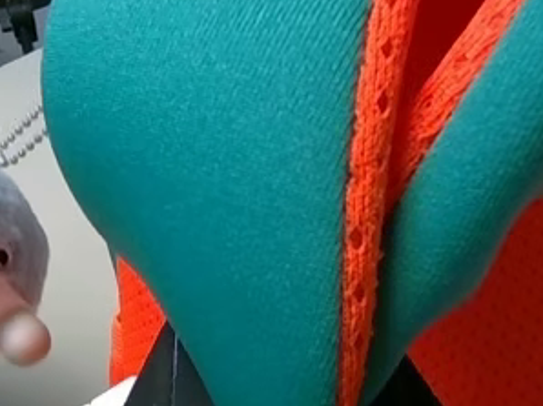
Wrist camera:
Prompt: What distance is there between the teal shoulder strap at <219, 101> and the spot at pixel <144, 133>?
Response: Straight-line distance, the teal shoulder strap at <219, 101> to the spot at pixel <144, 133>: 1 cm.

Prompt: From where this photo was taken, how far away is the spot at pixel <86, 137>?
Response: The distance from the camera to the spot at pixel <86, 137> is 8 cm.

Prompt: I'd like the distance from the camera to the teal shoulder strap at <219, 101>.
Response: From the lens, the teal shoulder strap at <219, 101> is about 7 cm away.

